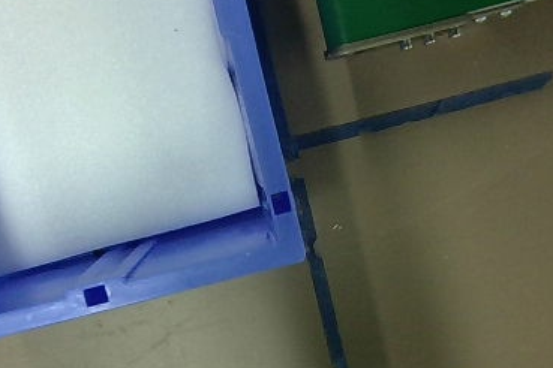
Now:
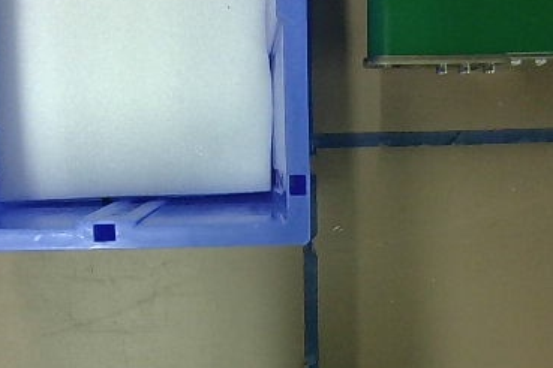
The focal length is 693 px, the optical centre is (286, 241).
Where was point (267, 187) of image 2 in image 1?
[256, 203]
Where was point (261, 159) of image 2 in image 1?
[243, 176]
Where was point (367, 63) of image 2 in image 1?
[328, 56]
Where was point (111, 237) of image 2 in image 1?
[103, 298]
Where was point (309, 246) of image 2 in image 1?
[311, 252]
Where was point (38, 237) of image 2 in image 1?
[30, 315]
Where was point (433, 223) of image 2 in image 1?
[433, 200]
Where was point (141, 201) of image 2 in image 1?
[131, 246]
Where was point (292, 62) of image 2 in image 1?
[248, 78]
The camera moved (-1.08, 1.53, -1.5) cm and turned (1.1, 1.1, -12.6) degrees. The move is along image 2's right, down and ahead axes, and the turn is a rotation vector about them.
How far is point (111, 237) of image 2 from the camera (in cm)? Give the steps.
Match in image 1: (103, 298)
Lens distortion: small
With the camera's turn undone = (103, 298) rotated by (-1.1, -1.1, 12.6) degrees = (79, 269)
Disparity in x = 79 − 111 = -32 px
Pixels from centre = 79 − 286 = -207 px
Depth = (focal length × move right − pixels from centre × move ahead) ÷ disparity = (693 × (-1.08) − (-207) × (-1.5)) ÷ (-32) = (-748.44 − 310.5) ÷ (-32) = -1058.94 ÷ (-32) = 33.1 cm
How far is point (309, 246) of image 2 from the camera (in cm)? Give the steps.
Match in image 1: (311, 252)
Lens distortion: small
With the camera's turn undone = (311, 252) rotated by (-1.1, -1.1, 12.6) degrees = (293, 269)
Disparity in y = 269 − 246 = 23 px
Pixels from centre = 269 − 241 = 28 px
Depth = (focal length × move down − pixels from centre × move ahead) ÷ disparity = (693 × 1.53 − 28 × (-1.5)) ÷ 23 = (1060.29 − (-42)) ÷ 23 = 1102.29 ÷ 23 = 47.9 cm
